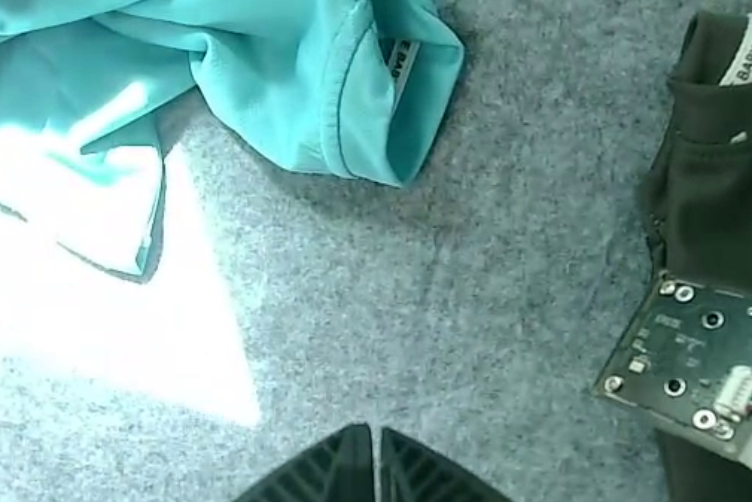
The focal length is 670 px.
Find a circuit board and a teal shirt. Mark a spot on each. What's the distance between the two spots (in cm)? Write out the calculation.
Circuit board: at (693, 329), depth ≈ 15.9 cm
Teal shirt: at (58, 66), depth ≈ 26.7 cm
Gap across the image ≈ 23.1 cm
Depth gap = 26.7 - 15.9 = 10.8 cm
Distance = √(gap across the image² + depth gap²) = √(23.1² + 10.8²) = 25.5 cm
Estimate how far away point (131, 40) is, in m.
0.259
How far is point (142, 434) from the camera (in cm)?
27.3
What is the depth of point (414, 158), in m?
0.251
